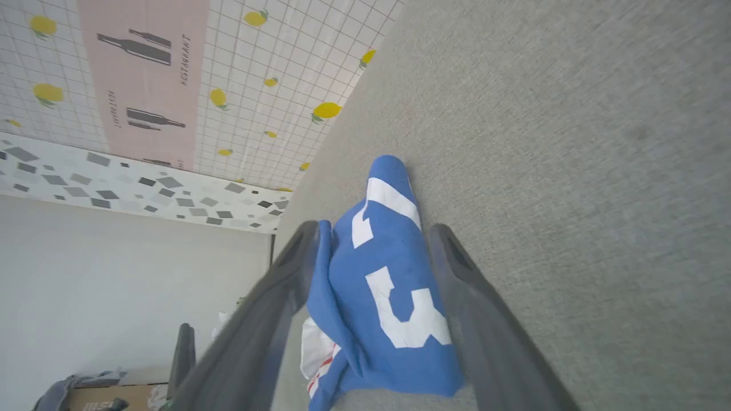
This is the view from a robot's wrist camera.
Which is closer: the point at (298, 151), the point at (172, 218)? -> The point at (298, 151)
The point at (303, 34) closer than the point at (618, 266)? -> Nope
what depth is the point at (252, 172) at
Round it. -> 122 cm
Along the viewing direction, how far away is the point at (364, 27)? Round it. -> 72 cm
How far off is the point at (172, 218) from the point at (364, 27)? Round it. -> 140 cm
Depth of the point at (521, 128) from the viewer? Round it. -> 14 cm
Estimate how far the point at (252, 172) lies from the point at (618, 266) in the physical scene. Round it. -> 127 cm
